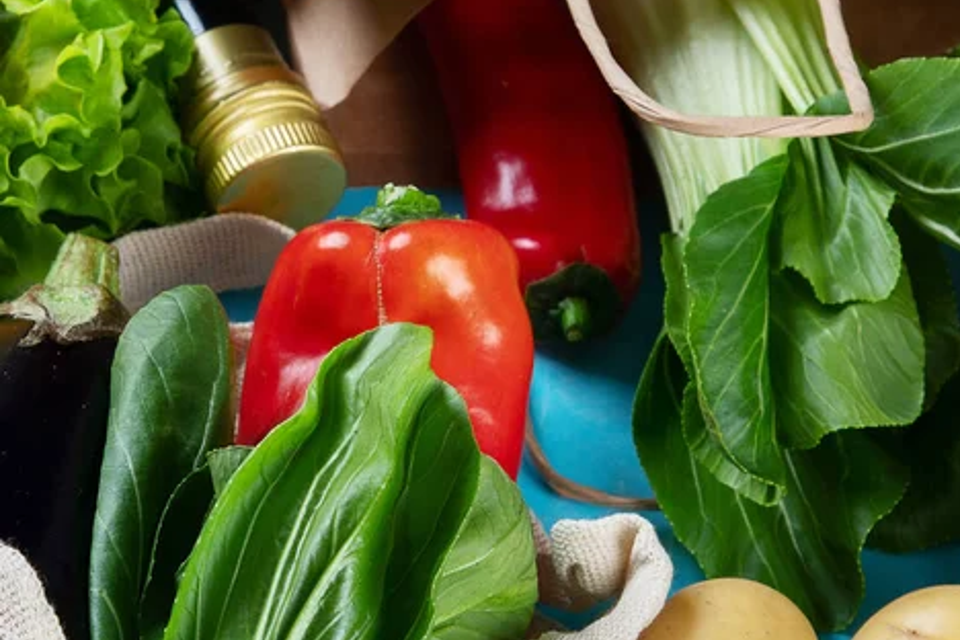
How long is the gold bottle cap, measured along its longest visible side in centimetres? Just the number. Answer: 6.3
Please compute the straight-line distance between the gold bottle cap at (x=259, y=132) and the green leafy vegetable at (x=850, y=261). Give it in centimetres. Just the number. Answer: 17.2
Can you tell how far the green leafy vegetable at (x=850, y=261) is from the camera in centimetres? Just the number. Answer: 59.7
